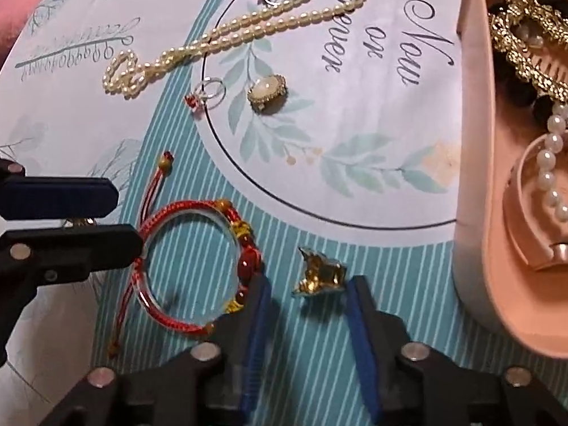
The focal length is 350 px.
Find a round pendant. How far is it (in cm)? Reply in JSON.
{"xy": [267, 89], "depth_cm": 15.8}
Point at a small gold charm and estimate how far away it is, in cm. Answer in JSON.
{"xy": [324, 276], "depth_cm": 12.3}
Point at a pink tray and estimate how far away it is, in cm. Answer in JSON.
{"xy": [526, 299], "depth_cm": 11.3}
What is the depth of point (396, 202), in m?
0.137
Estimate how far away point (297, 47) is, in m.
0.167
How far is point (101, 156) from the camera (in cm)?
17.7
